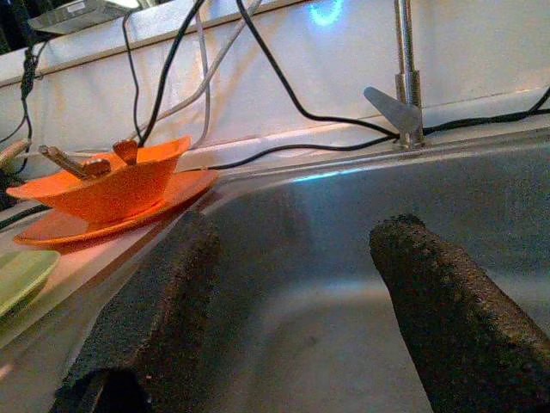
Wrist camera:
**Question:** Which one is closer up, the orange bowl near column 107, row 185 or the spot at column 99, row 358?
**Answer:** the spot at column 99, row 358

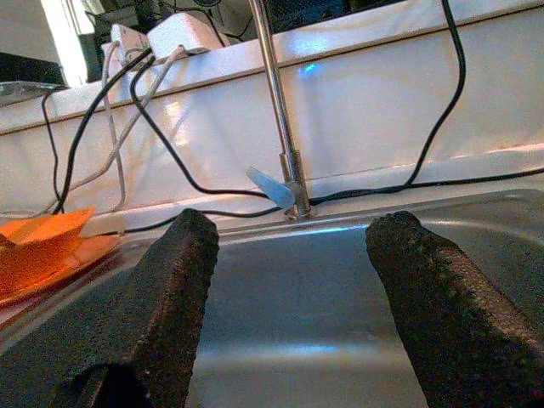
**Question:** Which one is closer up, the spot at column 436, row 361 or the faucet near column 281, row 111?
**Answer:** the spot at column 436, row 361

